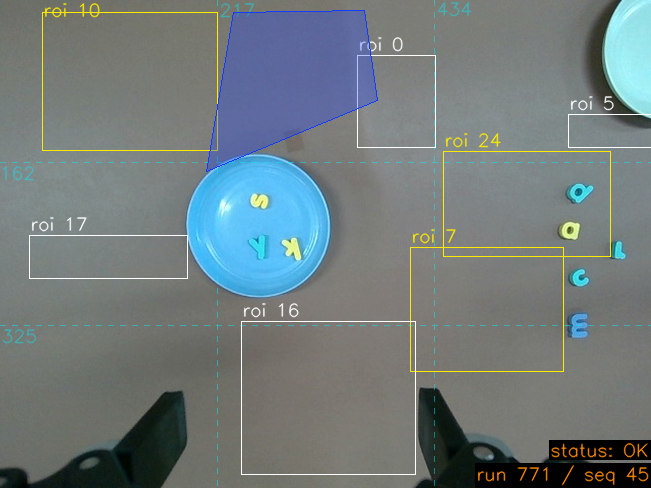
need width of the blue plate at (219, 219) approx. 20.0 centimetres
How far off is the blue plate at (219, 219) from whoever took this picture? approx. 56.0 centimetres
